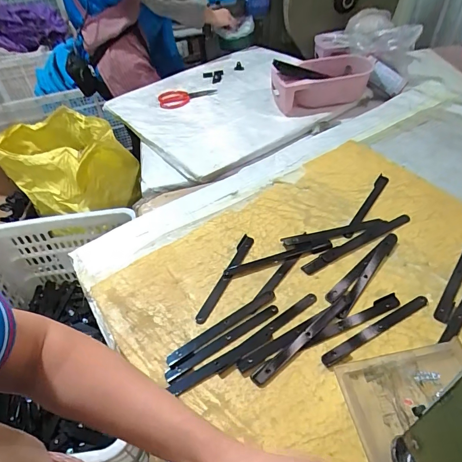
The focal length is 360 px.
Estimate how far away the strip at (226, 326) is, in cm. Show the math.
Opposite edges: (166, 362), (273, 293)
Physical size ≈ 21.6 cm
Size in the image = sqrt((273 - 166)^2 + (362 - 293)^2) = 127 px
Distance = focal length * physical size / size in the image = 360 * 21.6 / 127 = 61.2 cm
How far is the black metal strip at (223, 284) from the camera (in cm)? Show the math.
Opposite edges: (249, 237), (198, 324)
Physical size ≈ 19.1 cm
Size in the image = sqrt((249 - 198)^2 + (324 - 237)^2) = 101 px
Distance = focal length * physical size / size in the image = 360 * 19.1 / 101 = 68.1 cm
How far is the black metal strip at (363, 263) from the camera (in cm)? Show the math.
Opposite edges: (327, 301), (396, 235)
Physical size ≈ 17.5 cm
Size in the image = sqrt((396 - 327)^2 + (301 - 235)^2) = 95 px
Distance = focal length * physical size / size in the image = 360 * 17.5 / 95 = 66.3 cm
